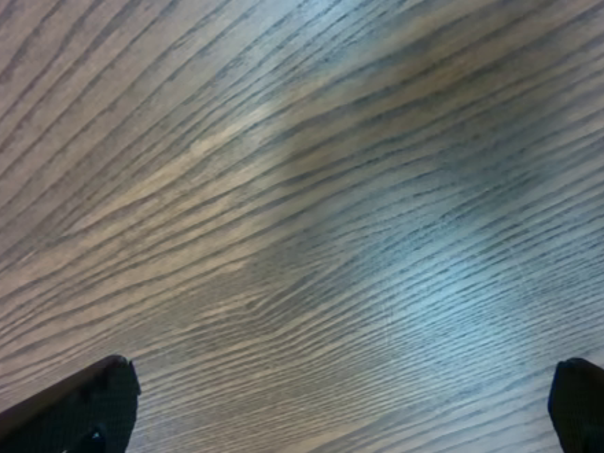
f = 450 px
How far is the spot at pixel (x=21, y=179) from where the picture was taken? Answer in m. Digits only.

0.209

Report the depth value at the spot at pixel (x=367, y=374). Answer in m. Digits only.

0.219

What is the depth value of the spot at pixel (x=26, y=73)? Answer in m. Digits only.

0.184

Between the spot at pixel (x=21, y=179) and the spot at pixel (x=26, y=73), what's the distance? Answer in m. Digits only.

0.049

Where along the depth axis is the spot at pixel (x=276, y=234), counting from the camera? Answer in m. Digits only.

0.193

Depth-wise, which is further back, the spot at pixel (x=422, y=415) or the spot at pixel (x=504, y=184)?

spot at pixel (x=422, y=415)

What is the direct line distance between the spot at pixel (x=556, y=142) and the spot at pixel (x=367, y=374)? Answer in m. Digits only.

0.137

